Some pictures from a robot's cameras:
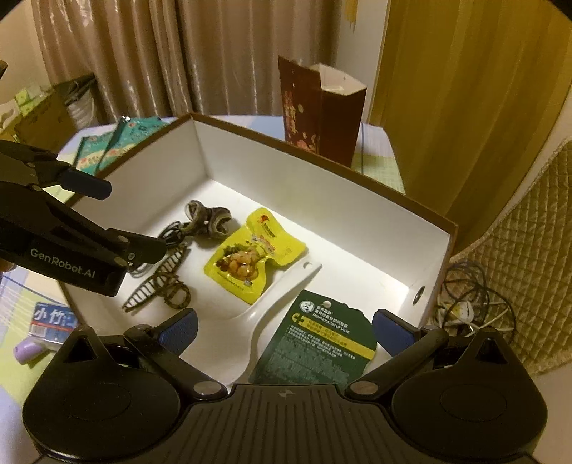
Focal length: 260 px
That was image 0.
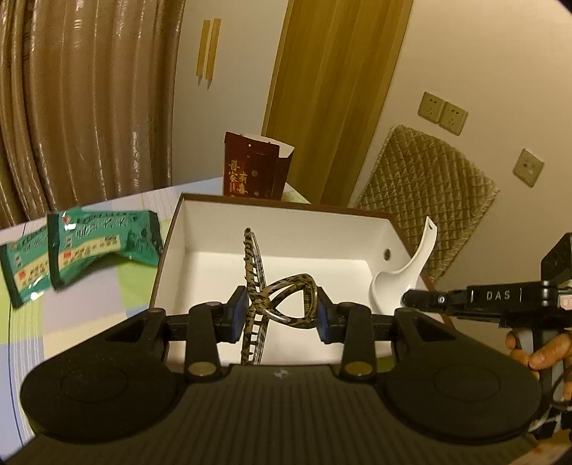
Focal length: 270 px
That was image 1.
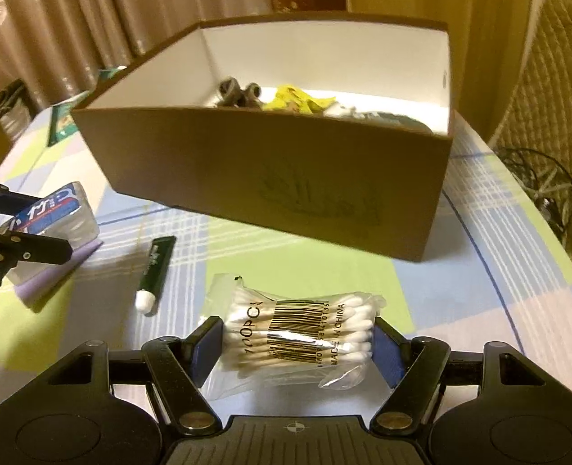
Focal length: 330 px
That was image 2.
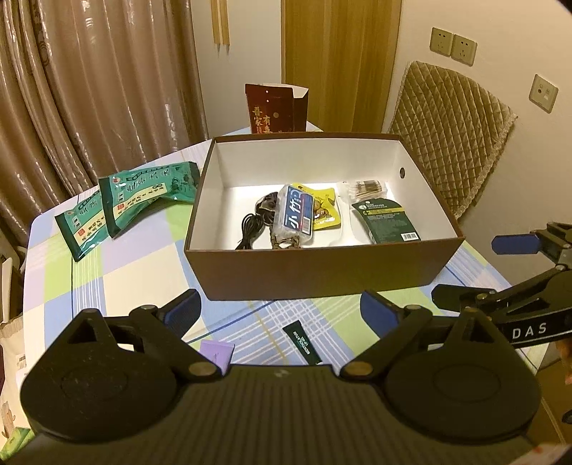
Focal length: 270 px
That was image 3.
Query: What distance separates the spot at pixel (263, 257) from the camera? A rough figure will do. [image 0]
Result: 12 in
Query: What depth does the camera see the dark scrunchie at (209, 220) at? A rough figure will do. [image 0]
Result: 12 in
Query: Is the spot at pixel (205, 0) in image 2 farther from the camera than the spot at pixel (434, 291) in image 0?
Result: Yes
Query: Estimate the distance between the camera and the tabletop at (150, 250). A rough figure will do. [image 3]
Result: 16 in
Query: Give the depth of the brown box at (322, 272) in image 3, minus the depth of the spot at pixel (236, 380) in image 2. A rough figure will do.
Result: 7 in
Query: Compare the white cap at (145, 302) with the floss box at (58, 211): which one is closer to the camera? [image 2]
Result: The floss box
